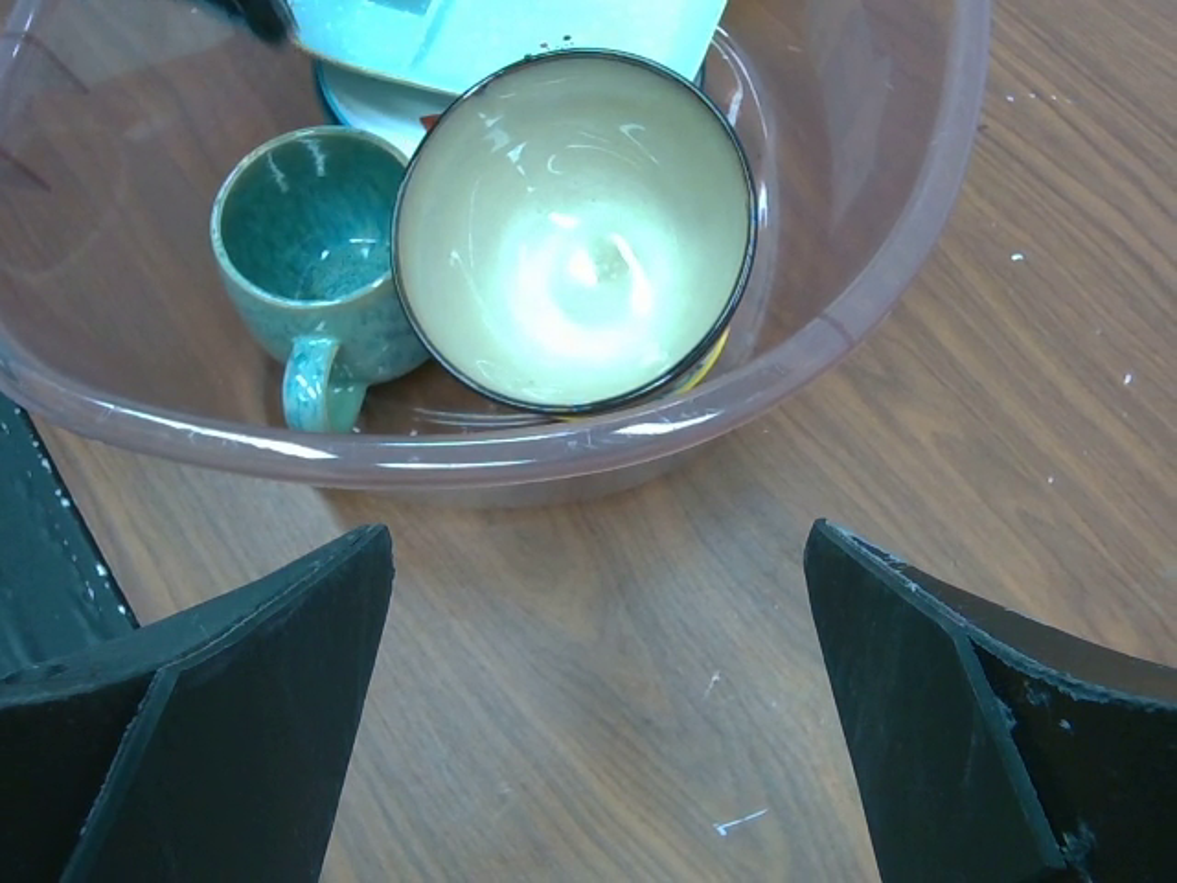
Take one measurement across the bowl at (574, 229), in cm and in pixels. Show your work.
Actual size: about 12.8 cm
Edges: (394, 231), (754, 231)
Size in pixels = 754 - 394 = 360 px
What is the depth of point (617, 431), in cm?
19.9
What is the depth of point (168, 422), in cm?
20.0
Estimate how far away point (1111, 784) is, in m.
0.060
